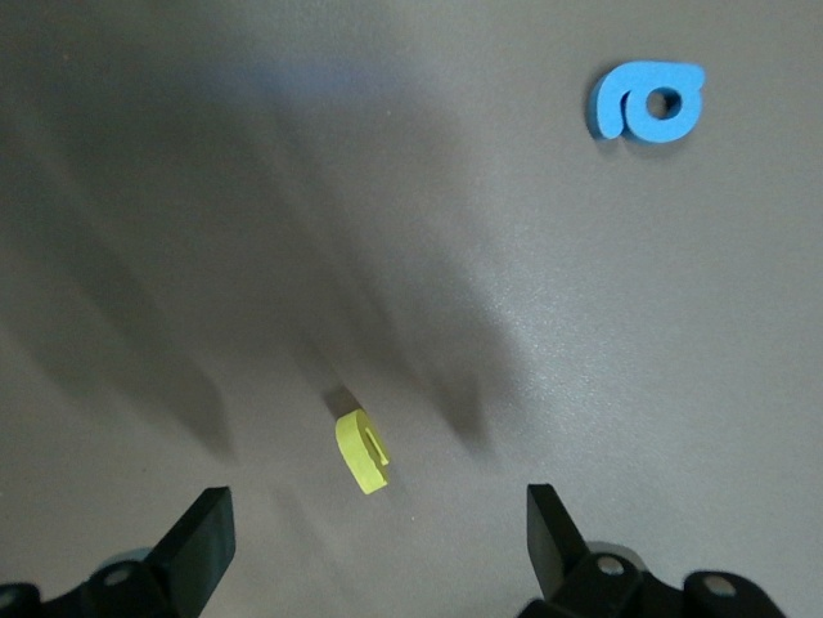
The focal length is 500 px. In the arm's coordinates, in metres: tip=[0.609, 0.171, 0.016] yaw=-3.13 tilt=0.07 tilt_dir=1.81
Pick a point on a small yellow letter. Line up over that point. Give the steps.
Small yellow letter: pixel (361, 452)
Going straight down, the gripper lands at: (381, 492)
Error right in the image: about -0.006 m
Error up in the image: about 0.015 m
Image right, in the arm's axes = (cos(yaw), sin(yaw)) = (cos(-3.13), sin(-3.13)) = (-1.000, -0.012)
Image up, in the arm's axes = (-sin(yaw), cos(yaw)) = (0.012, -1.000)
Move = error right * image right + error up * image up = -0.006 * (-1.000, -0.012) + 0.015 * (0.012, -1.000) = (0.006, -0.015) m
New position = tip + move = (0.609, 0.171) + (0.006, -0.015) = (0.615, 0.156) m
Distance to move = sqrt(0.006^2 + (-0.015)^2) = 0.016 m
Lined up before moving (within 0.02 m)? 0.016 < 0.02, so yes
